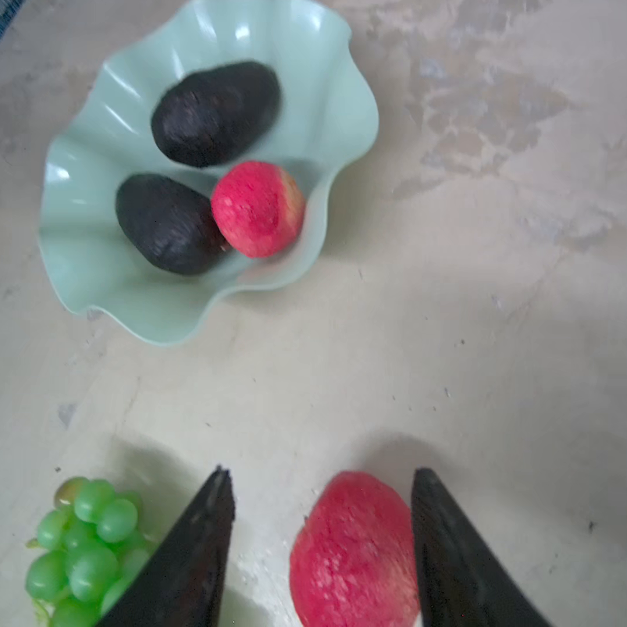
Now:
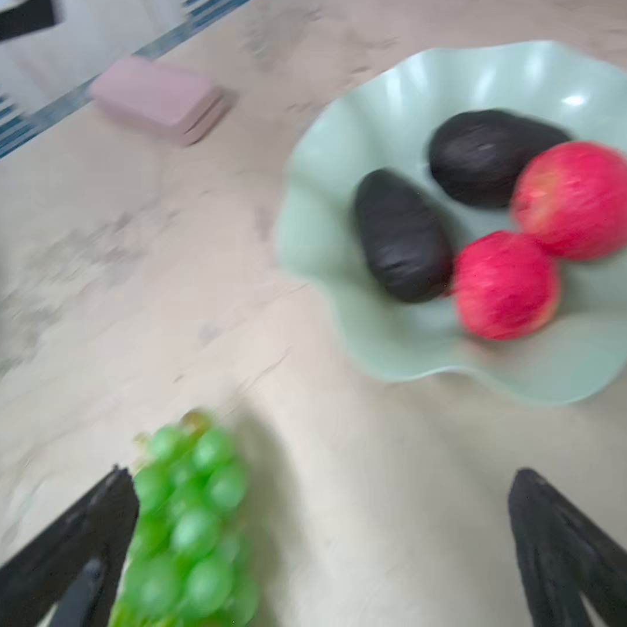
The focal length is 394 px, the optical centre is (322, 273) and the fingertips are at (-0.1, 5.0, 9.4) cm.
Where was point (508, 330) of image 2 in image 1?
[270, 236]
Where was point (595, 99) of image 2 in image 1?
[254, 25]
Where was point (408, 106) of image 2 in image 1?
[128, 112]
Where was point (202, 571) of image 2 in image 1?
[110, 594]
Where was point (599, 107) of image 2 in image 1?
[260, 29]
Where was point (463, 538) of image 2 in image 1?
[326, 413]
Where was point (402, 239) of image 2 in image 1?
[160, 224]
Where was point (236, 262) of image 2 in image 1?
[62, 335]
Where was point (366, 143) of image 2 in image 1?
[108, 163]
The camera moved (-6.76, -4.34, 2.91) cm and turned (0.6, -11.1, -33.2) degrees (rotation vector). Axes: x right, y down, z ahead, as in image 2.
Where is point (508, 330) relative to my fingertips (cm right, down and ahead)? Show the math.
Same point in image 1: (270, 236)
Lens distortion: small
Without the rotation = (270, 236) rotated by (-0.6, 11.1, 33.2) degrees = (370, 239)
Shift in x = 370 - 508 = -138 px
Pixels from centre = 370 - 322 = 48 px
Depth = (focal length * move right - pixels from centre * move ahead) / shift = (394 * (-6.76) - 48 * 2.91) / (-138) = (-2663.44 - 139.68) / (-138) = -2803.12 / (-138) = 20.3 cm
Right of the camera: about 9.6 cm
Down from the camera: about 2.7 cm
Offset = (right, down, depth) - fingertips = (9.6, 2.7, 20.3) - (-0.1, 5.0, 9.4) = (9.7, -2.3, 10.9) cm
If I closed now, would that point be between the fingertips? no
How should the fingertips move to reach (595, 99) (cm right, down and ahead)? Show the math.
Same point in image 1: (254, 25)
Lens distortion: small, but non-square pixels can throw off triangulation
Estimated depth: about 24.0 cm
Right of the camera: about 16.7 cm
Down from the camera: about -9.9 cm
Offset = (right, down, depth) - fingertips = (16.7, -9.9, 24.0) - (-0.1, 5.0, 9.4) = (16.8, -14.9, 14.6) cm
If I closed now, would that point be between the fingertips? no
